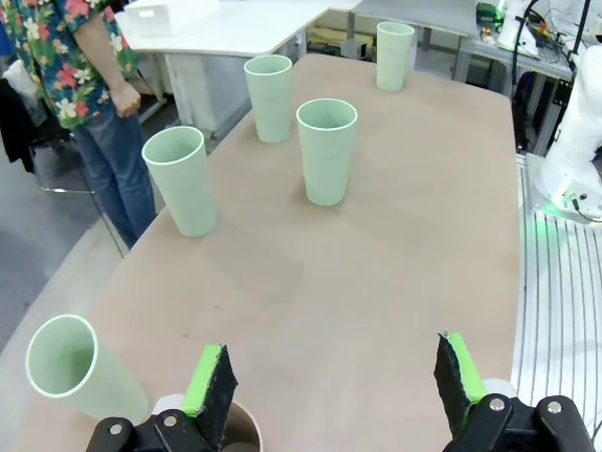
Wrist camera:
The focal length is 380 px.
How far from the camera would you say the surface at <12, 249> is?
1818 mm
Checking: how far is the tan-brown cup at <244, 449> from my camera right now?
376 mm
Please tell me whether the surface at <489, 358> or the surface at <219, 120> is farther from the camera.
the surface at <219, 120>
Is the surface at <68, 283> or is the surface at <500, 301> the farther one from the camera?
the surface at <68, 283>
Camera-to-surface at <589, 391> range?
505 mm
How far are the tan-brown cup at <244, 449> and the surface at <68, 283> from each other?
1687 mm
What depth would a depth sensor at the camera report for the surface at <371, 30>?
3311 mm
